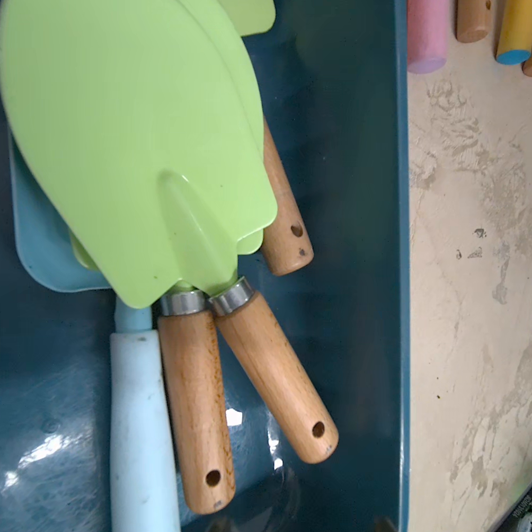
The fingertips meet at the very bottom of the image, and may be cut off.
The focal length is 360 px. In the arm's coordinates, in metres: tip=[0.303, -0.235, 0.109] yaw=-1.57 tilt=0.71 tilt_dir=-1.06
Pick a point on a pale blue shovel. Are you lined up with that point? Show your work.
Pale blue shovel: at (141, 437)
Where the gripper would land if it went straight down: (209, 415)
Offset right in the picture ≈ -0.026 m
Offset up in the picture ≈ -0.004 m
Picture right, in the arm's axes = (cos(yaw), sin(yaw)) = (cos(-1.57), sin(-1.57)) = (0.001, -1.000)
Picture up, in the arm's axes = (-sin(yaw), cos(yaw)) = (1.000, 0.001)
Move = offset right × picture right + offset up × picture up = -0.026 × (0.001, -1.000) + (-0.004) × (1.000, 0.001) = (-0.004, 0.026) m
Goal = tip + move = (0.303, -0.235) + (-0.004, 0.026) = (0.299, -0.209) m
Length of the move = √((-0.004)² + 0.026²) = 0.026 m
Lined up (within 0.02 m)? 0.026 ≥ 0.02, so no
